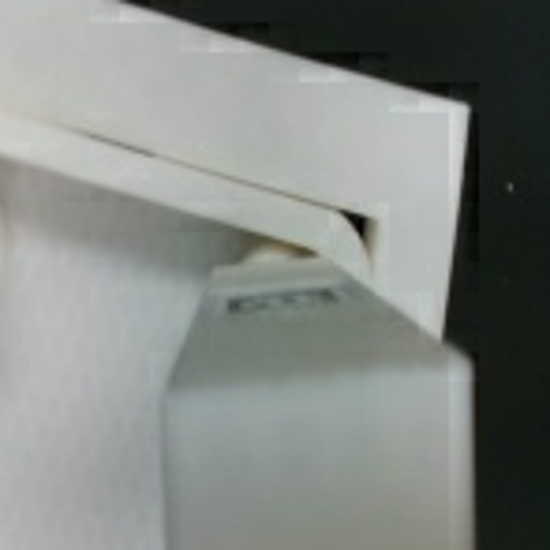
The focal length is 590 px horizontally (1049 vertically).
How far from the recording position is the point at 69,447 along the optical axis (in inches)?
7.56

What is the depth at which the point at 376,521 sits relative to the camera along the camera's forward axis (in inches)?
2.61

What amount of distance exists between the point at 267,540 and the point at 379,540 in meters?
0.01

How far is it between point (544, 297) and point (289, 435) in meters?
0.15

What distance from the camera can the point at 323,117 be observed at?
0.517ft

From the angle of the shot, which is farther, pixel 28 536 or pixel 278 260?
pixel 28 536

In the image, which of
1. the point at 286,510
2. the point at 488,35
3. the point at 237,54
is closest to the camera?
the point at 286,510

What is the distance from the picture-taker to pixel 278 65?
15.7 cm

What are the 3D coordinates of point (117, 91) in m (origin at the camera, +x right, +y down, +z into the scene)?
(-0.042, -0.027, 0.159)

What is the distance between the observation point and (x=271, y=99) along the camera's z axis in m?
0.16

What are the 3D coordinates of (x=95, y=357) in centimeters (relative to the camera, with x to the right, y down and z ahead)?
(-5.8, 1.5, 18.9)

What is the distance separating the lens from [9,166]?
0.603 feet

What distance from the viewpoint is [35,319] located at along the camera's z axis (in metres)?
0.19

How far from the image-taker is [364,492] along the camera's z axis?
6.6cm

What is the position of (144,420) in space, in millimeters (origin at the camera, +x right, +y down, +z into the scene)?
(-43, 27, 191)

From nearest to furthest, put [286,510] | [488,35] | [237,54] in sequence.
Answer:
[286,510] → [237,54] → [488,35]

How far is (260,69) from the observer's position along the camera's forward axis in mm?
157

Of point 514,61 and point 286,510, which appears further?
point 514,61

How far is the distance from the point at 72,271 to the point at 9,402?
33 millimetres

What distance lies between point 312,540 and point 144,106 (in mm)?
110

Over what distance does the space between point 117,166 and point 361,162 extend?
0.214ft

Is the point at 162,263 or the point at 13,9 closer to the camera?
the point at 13,9
